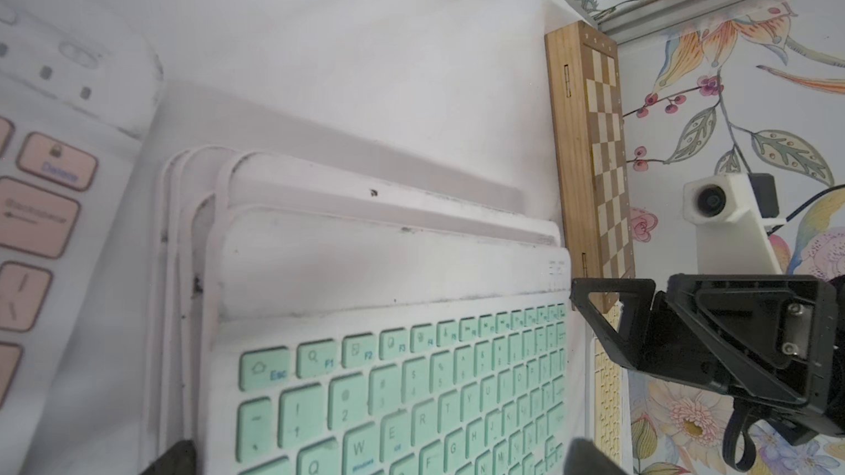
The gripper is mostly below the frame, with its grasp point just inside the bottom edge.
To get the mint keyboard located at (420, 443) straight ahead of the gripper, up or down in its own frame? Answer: down
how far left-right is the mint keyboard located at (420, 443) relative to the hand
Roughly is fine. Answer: right by 13 mm
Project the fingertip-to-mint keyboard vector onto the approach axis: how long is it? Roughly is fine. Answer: 32 mm
